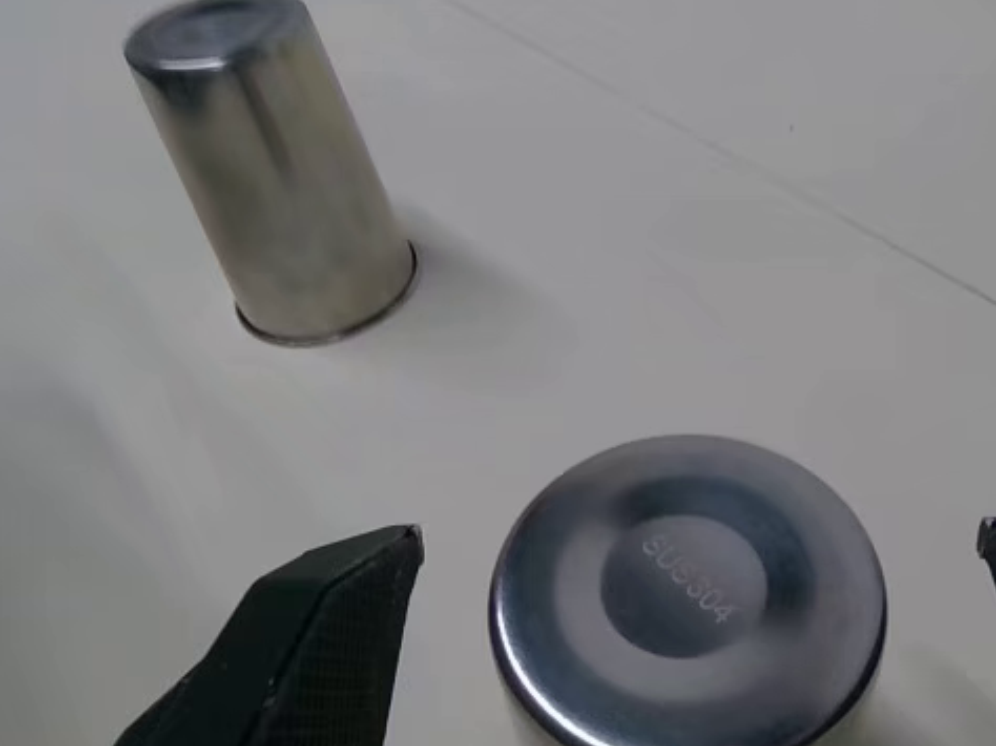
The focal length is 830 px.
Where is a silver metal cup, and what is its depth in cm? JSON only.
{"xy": [232, 66], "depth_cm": 20.4}
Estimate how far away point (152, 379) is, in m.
0.248
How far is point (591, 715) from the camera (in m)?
0.094
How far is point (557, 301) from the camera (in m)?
0.257
